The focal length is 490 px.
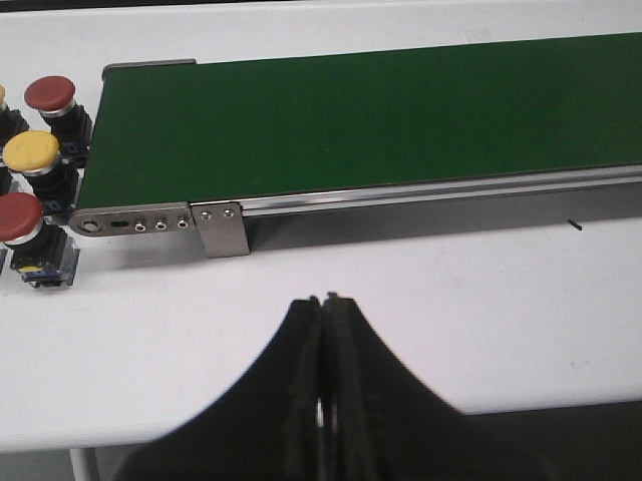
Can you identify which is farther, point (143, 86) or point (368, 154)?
point (143, 86)

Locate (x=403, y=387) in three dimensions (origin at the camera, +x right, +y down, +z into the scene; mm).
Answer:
(13, 27, 78)

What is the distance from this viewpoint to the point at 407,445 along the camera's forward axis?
6.3 cm

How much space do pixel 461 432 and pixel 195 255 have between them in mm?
354

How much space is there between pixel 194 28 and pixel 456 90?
33.0cm

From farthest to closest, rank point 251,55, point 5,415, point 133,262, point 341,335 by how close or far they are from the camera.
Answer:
point 251,55 > point 133,262 > point 5,415 > point 341,335

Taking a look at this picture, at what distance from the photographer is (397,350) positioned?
35.4 cm

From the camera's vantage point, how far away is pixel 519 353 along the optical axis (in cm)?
35.2

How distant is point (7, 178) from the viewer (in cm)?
40.6

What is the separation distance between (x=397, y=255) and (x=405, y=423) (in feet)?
1.10

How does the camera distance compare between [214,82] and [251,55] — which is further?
[251,55]

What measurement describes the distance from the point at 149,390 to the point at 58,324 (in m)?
0.09

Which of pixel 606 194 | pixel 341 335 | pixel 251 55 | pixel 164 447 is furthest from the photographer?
pixel 251 55

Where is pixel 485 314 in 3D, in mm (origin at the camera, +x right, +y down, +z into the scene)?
(122, 72, 370)

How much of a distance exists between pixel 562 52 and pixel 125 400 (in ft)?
1.47

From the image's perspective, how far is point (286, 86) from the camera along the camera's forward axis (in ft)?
1.35

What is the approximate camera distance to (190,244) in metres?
0.40

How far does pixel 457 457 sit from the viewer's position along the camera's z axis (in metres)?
0.06

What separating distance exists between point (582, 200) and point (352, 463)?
0.43 meters

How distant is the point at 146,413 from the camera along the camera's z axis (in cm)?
32.8

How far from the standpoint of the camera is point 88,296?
0.38 meters

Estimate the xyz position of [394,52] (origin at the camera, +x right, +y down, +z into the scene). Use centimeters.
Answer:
(6.4, -14.7, 43.7)
